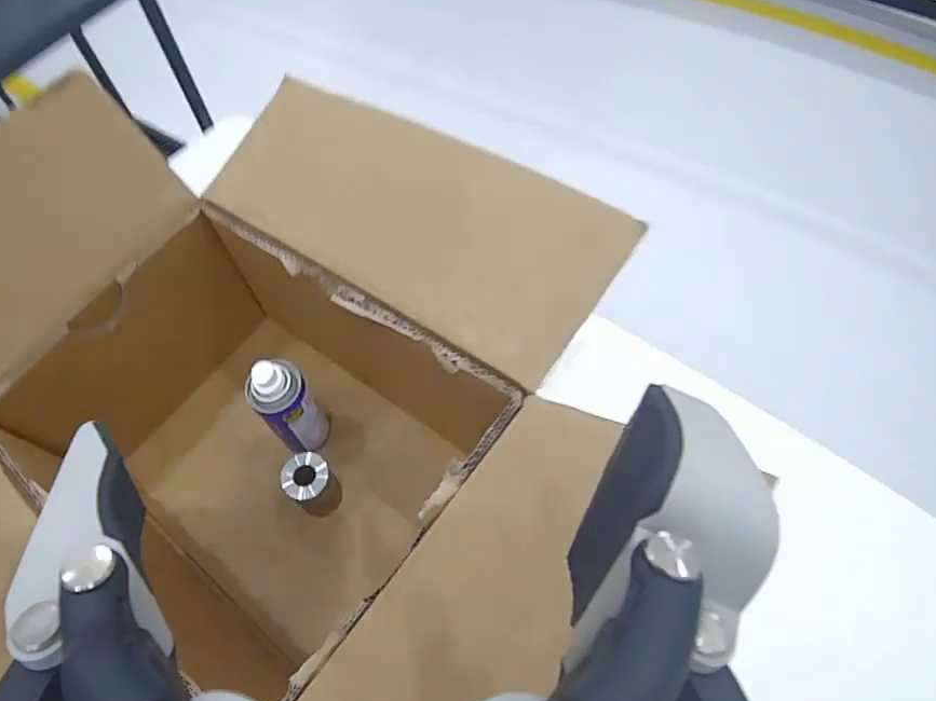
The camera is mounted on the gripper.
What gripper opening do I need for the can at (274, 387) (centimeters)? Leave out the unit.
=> 4.0
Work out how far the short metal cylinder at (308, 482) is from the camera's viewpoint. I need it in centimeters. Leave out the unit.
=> 40.7
